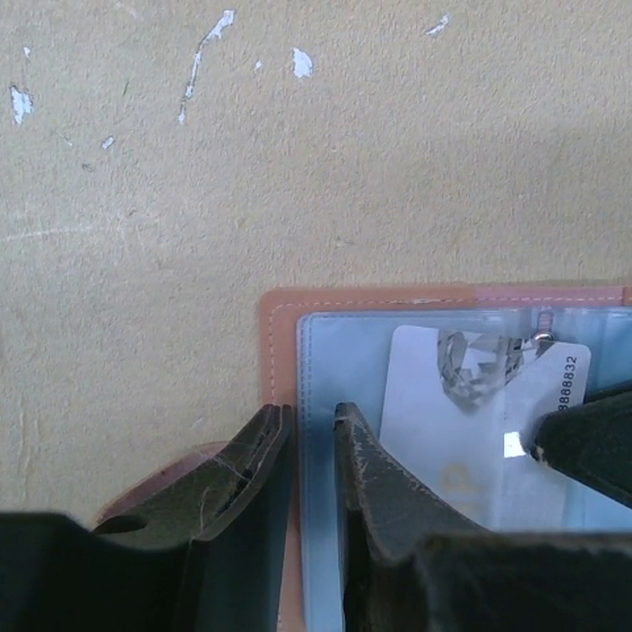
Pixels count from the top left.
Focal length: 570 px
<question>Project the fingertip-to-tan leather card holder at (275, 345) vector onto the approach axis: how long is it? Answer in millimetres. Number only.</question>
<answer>18</answer>
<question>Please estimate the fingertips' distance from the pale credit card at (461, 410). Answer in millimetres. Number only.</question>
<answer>41</answer>
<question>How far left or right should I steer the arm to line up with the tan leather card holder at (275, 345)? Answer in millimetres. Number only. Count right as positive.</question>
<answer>-10</answer>
